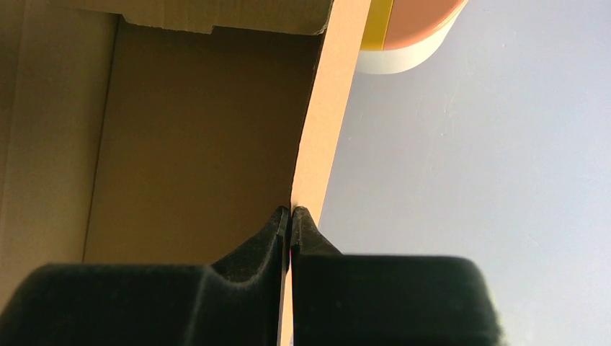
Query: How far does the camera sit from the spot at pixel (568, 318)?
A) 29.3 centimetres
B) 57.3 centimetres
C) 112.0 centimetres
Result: B)
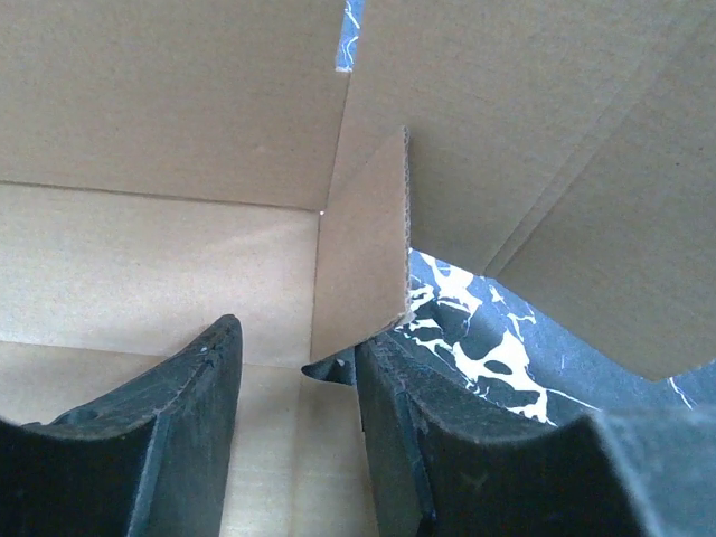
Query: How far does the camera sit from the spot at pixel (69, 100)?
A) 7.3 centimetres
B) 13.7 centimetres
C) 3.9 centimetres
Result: B)
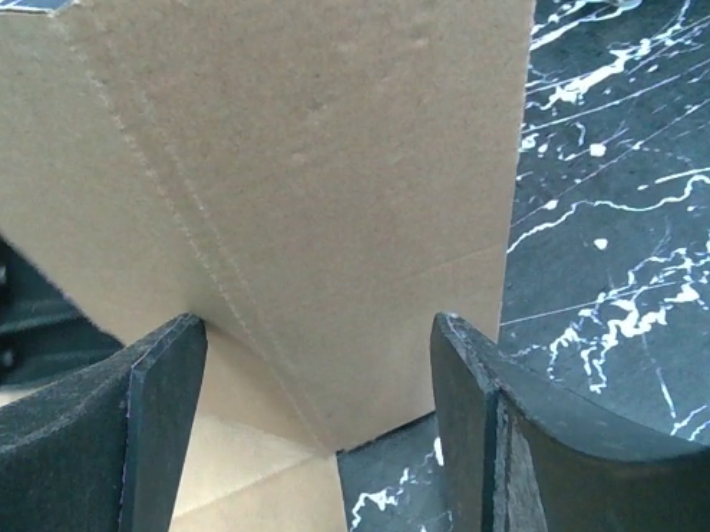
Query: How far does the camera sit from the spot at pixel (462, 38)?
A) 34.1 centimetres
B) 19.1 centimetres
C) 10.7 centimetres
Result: C)
